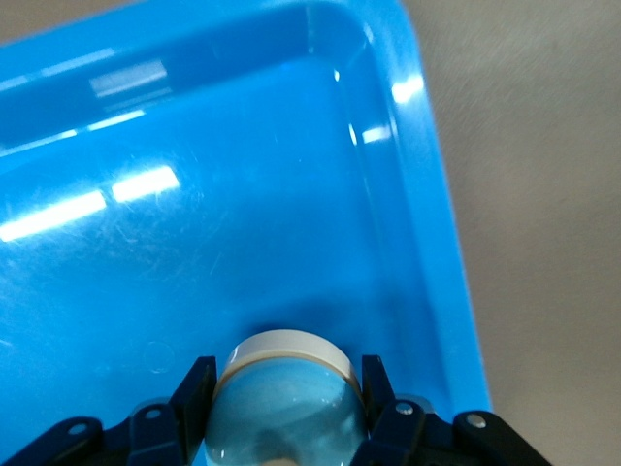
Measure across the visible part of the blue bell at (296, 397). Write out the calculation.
Real size ≈ 5.2 cm
Edges: (212, 397), (361, 397)
Size in the image = 361 - 212 = 149 px
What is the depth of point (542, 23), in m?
0.15
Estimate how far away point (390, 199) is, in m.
0.14
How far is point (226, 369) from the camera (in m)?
0.14
